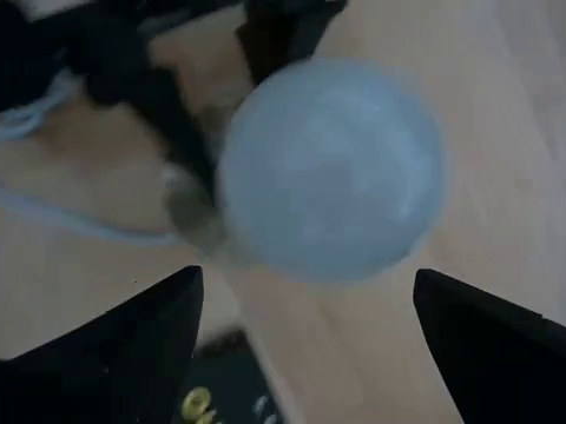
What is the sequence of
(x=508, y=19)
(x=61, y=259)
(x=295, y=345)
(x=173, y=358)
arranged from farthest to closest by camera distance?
(x=508, y=19) > (x=295, y=345) > (x=61, y=259) > (x=173, y=358)

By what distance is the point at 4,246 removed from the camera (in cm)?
19.2

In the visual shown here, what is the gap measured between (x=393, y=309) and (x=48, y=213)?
214mm

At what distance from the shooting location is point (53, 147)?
0.20 metres

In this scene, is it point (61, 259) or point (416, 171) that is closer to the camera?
point (416, 171)

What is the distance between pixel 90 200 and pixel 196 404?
125 mm

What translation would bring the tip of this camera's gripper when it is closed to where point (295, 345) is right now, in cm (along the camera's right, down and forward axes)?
(0.1, 6.4, 12.9)

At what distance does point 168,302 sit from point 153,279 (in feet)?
0.47

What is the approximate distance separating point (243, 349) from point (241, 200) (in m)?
0.14

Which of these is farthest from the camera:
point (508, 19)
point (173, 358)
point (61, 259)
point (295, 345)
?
point (508, 19)

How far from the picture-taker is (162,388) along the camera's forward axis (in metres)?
0.08

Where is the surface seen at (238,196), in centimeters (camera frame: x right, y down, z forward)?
(-1.1, -0.4, 9.9)

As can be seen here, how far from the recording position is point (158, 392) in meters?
0.08

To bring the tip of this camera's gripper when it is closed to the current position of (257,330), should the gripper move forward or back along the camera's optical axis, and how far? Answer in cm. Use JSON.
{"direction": "forward", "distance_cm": 12.2}

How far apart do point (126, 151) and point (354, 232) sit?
15.7cm

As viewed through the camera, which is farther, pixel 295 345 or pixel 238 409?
pixel 295 345

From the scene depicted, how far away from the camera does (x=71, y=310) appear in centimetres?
20.1

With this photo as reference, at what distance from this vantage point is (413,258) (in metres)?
0.26

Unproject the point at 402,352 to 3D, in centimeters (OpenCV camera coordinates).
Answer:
(8.0, 9.4, 25.9)

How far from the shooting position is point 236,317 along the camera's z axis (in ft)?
0.75

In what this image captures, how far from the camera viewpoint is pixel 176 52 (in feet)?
0.71

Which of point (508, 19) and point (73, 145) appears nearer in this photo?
point (73, 145)

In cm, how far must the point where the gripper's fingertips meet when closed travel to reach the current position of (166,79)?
8.2

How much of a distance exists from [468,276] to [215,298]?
177 millimetres

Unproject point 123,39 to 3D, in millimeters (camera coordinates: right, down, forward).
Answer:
(-51, -55, 121)

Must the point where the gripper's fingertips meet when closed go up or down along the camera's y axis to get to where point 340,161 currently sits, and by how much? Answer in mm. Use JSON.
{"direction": "up", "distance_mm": 31}

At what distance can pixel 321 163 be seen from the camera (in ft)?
0.30
